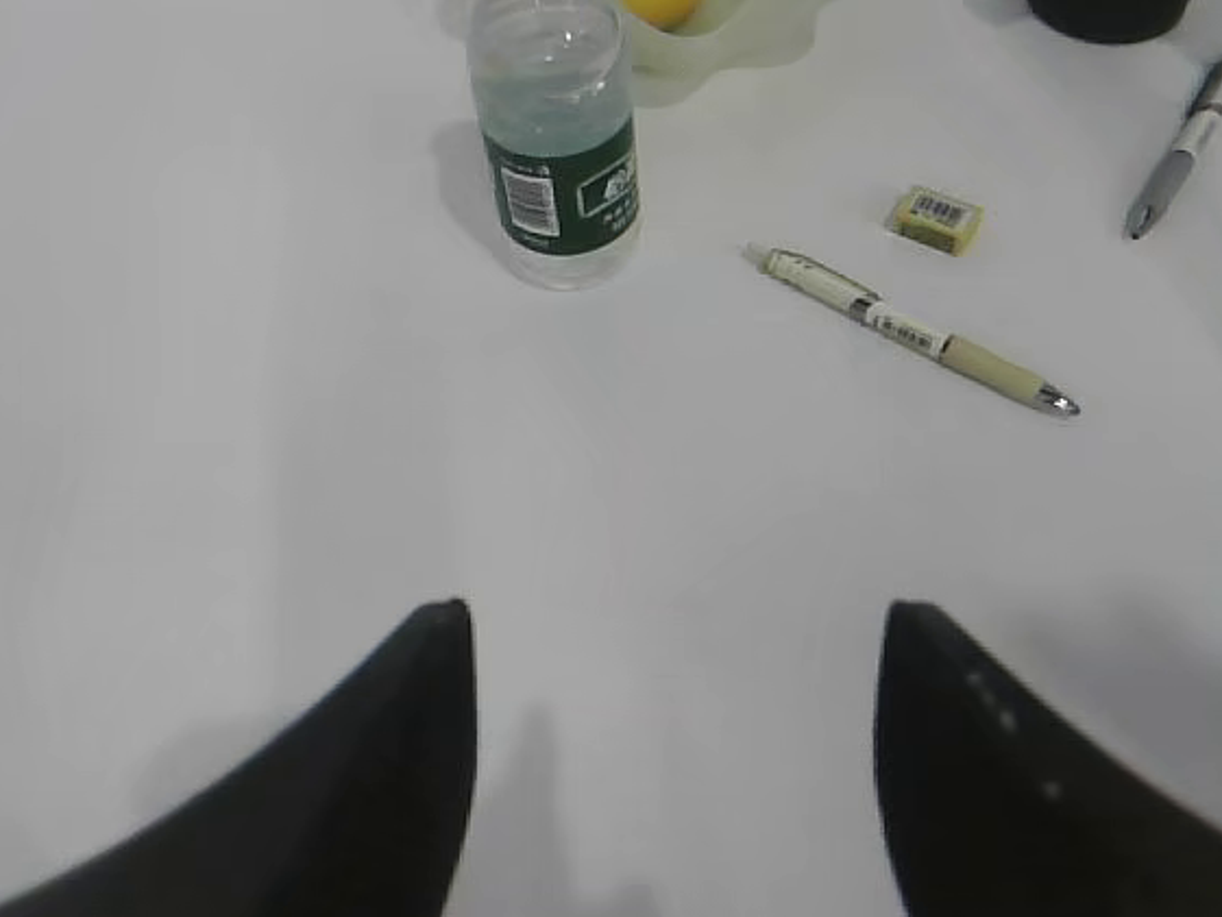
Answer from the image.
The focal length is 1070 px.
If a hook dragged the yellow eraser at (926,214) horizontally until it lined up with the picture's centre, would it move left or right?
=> Left.
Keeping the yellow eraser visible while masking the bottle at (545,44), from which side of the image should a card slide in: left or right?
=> Left.
